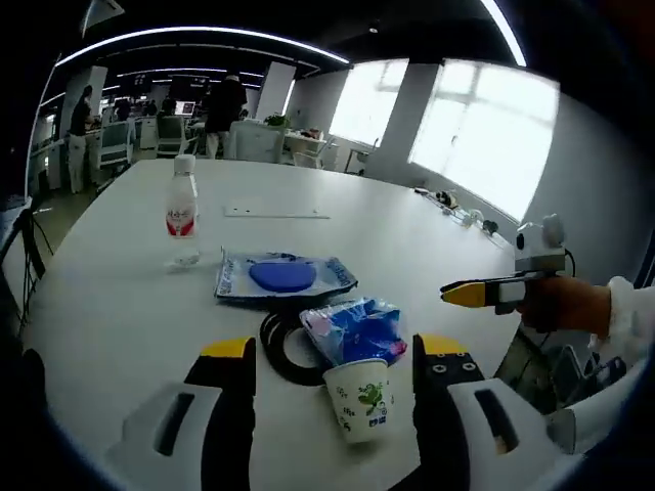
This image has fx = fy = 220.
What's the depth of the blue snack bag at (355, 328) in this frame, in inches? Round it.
10
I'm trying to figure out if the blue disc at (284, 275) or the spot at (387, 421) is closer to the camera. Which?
spot at (387, 421)
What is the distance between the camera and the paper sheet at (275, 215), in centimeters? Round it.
54
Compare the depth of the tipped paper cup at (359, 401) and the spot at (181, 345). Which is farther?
spot at (181, 345)
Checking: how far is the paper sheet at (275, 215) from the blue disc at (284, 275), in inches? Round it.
10
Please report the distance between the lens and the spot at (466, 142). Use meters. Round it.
2.06
